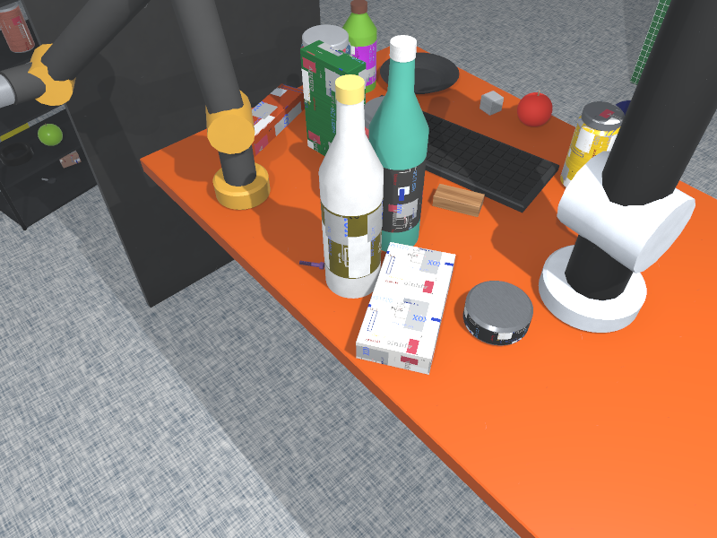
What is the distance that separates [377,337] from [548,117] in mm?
570

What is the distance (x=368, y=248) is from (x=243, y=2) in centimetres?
85.9

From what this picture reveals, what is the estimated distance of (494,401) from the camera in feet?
2.320

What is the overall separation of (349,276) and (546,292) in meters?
0.259

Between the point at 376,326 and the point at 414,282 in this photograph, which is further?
the point at 414,282

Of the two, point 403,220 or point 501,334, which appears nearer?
point 501,334

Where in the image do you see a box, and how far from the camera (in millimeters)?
(406,308), 756 millimeters

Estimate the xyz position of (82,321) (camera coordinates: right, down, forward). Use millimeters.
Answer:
(-756, 143, 1647)

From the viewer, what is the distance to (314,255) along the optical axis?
86.9cm

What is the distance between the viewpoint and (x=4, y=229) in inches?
74.47

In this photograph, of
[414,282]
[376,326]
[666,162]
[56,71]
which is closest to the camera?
[666,162]

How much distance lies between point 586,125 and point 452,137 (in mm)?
234

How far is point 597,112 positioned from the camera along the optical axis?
0.874 meters

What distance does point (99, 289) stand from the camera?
1725 mm

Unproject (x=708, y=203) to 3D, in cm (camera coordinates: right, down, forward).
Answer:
(54.7, -10.3, 94.1)

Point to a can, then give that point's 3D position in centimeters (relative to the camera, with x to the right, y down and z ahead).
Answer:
(497, 312), at (17.4, 5.4, 75.2)

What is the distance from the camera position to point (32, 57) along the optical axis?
0.910 m

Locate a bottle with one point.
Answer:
[401, 147]

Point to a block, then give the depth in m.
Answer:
(458, 200), 0.916 m

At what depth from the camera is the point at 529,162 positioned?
0.984 meters

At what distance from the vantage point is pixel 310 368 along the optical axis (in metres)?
1.542
